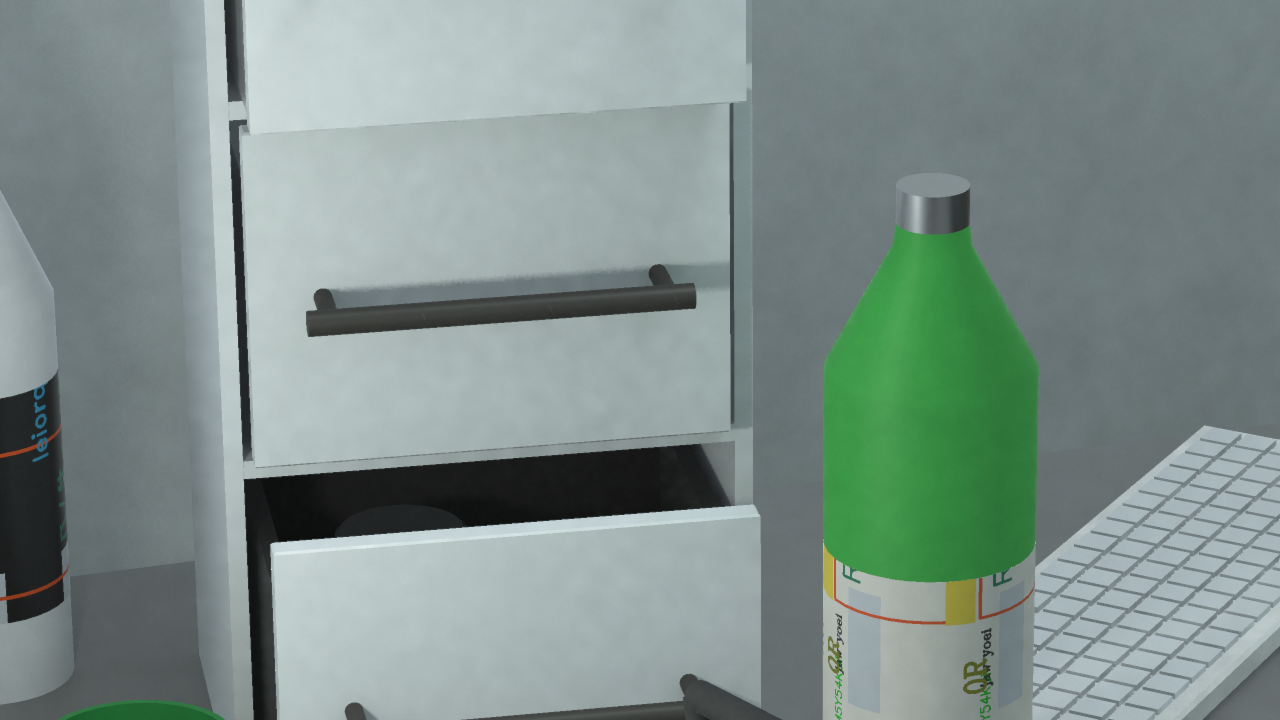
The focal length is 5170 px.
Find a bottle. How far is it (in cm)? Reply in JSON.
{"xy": [930, 482], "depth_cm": 208.8}
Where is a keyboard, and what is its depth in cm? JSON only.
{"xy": [1165, 589], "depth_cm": 243.4}
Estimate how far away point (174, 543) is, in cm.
286.5
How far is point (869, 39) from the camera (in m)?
2.881
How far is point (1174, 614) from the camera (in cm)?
241.4
